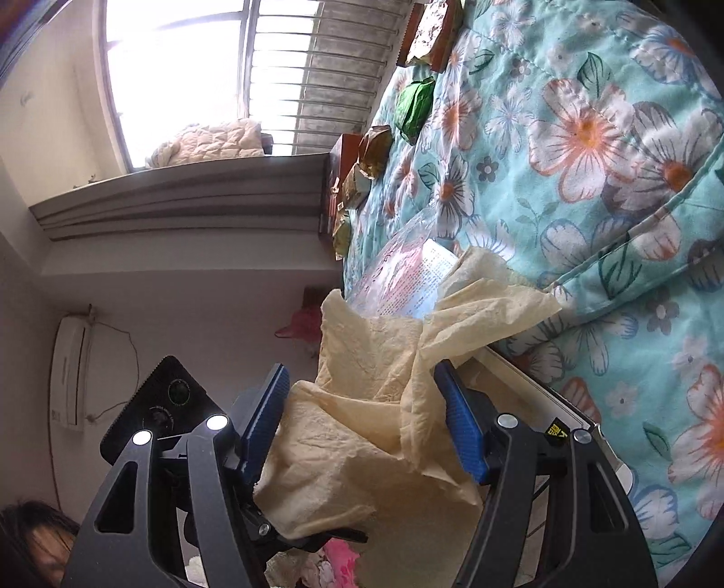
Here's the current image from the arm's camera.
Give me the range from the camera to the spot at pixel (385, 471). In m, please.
Close to 0.094 meters.
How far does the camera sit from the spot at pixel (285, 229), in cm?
I'd say 150.4 centimeters.
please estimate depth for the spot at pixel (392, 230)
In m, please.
Roughly 0.314 meters.
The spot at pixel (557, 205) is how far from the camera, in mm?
Approximately 103 millimeters.
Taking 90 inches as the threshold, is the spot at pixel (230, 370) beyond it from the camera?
No.
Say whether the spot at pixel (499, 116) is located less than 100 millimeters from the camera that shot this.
No.
